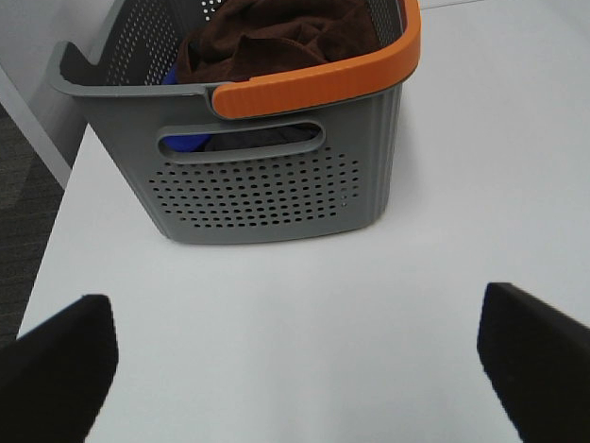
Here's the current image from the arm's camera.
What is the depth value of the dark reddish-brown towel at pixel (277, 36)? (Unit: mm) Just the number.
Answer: 528
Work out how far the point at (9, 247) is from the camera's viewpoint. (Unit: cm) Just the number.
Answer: 143
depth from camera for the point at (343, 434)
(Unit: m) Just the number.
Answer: 0.34
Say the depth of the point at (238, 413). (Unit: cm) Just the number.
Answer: 36
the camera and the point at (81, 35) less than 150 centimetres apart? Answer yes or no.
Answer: Yes
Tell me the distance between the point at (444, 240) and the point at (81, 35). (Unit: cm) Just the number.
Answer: 57
